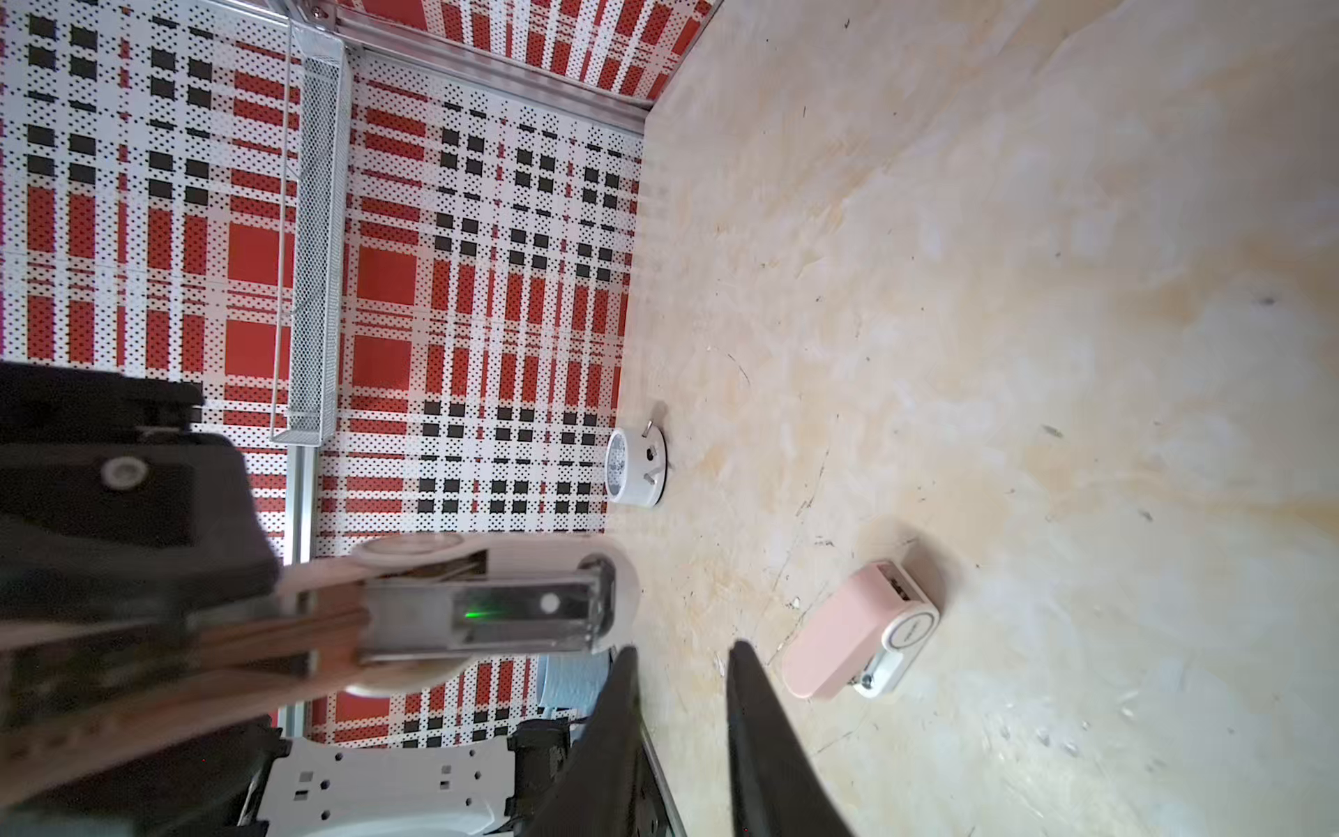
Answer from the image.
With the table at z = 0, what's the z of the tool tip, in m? The tips are 0.141 m up.
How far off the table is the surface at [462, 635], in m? It's 0.182 m up.
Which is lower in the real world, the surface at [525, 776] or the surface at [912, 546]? The surface at [912, 546] is lower.
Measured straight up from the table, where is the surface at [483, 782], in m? Its height is 0.165 m.
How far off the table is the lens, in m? The camera is at 0.179 m.
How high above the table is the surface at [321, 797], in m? It's 0.275 m up.
